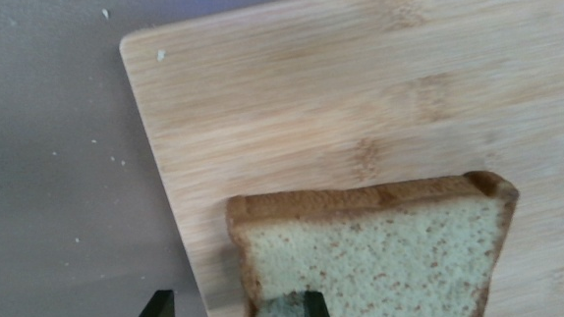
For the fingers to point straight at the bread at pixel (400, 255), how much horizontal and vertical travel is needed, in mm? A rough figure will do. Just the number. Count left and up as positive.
(-65, 27)
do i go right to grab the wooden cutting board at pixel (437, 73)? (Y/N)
Y.
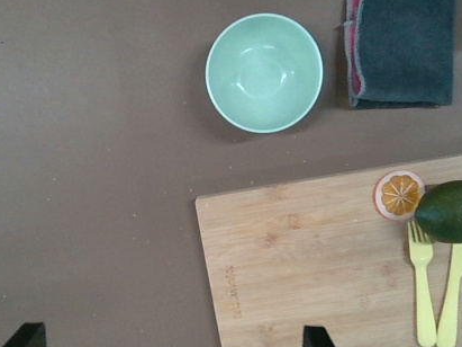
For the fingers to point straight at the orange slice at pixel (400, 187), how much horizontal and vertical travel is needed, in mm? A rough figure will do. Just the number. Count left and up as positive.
(-234, 10)
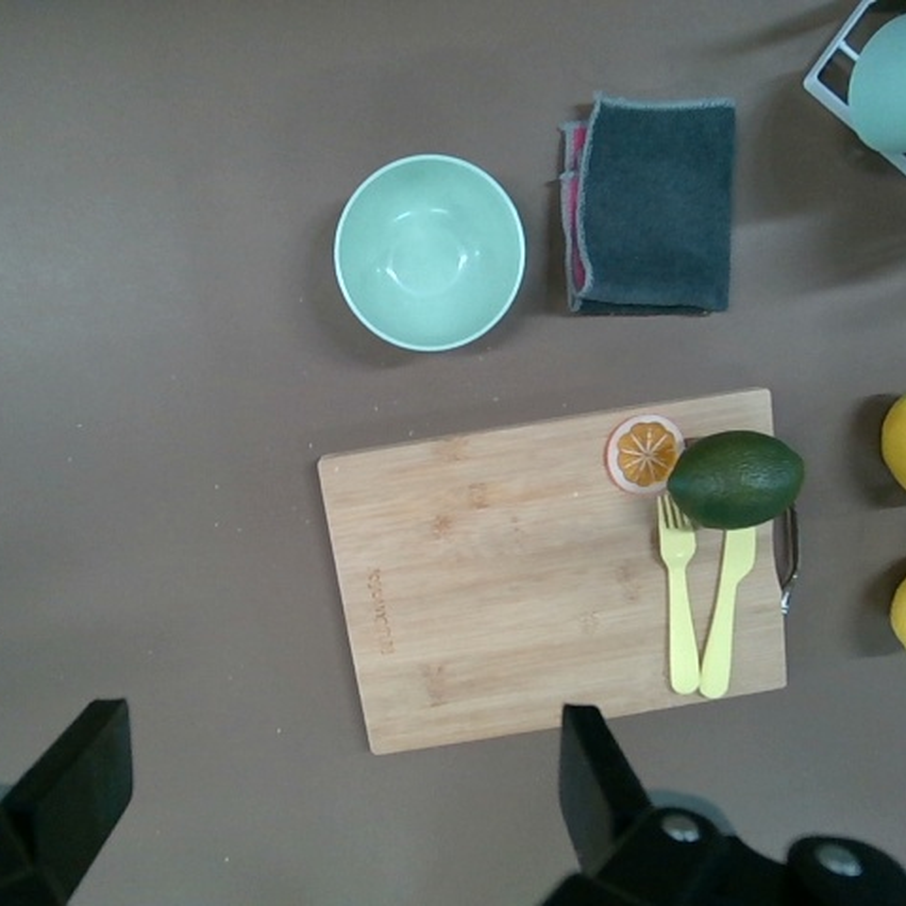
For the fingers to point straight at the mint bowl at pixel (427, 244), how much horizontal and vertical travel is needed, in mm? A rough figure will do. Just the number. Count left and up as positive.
(-32, 164)
